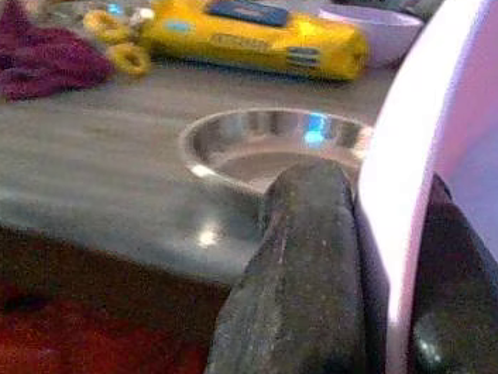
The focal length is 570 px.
- Length of the yellow package near x=282, y=41?
- 0.235 meters
- What is the distance between the camera and the steel bowl near x=239, y=150?
- 0.384 meters
- Estimate the distance between the camera and the red stool near x=50, y=371.
- 0.572 meters
- Camera-wise, the yellow package near x=282, y=41 or the maroon cloth near x=24, y=61, which is closer?
- the maroon cloth
